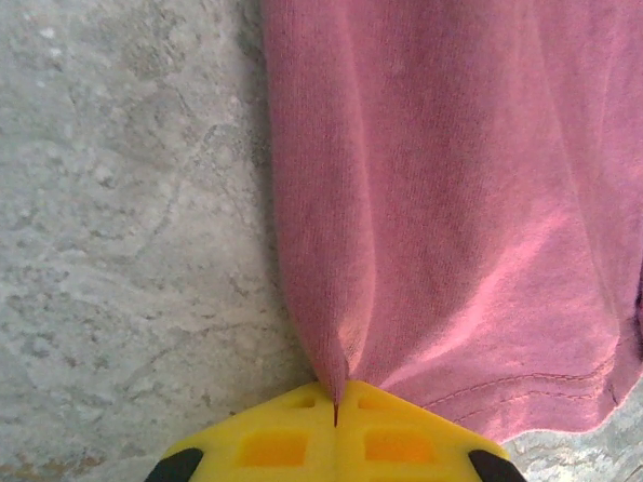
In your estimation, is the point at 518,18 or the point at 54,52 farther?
the point at 518,18

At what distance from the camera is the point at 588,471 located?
16.8 cm

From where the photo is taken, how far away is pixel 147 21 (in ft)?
0.206

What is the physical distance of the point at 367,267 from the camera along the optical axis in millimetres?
96

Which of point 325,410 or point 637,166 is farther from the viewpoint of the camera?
point 637,166

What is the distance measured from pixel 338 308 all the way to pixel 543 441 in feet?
0.347

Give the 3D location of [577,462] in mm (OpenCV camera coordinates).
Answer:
(100, 86, 161)

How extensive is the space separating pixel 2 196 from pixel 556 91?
0.128 meters

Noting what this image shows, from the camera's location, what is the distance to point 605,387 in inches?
6.11

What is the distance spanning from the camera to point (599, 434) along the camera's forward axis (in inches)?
6.50

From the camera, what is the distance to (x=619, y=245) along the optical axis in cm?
15.0

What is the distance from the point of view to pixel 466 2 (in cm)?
8.7

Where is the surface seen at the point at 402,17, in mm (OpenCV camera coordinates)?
(17, -47, 89)

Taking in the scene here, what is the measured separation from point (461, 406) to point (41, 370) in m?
0.107

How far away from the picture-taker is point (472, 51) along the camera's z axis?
3.62 inches

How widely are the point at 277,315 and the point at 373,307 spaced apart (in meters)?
0.028

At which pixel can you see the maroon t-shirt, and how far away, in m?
(453, 203), 0.103 m
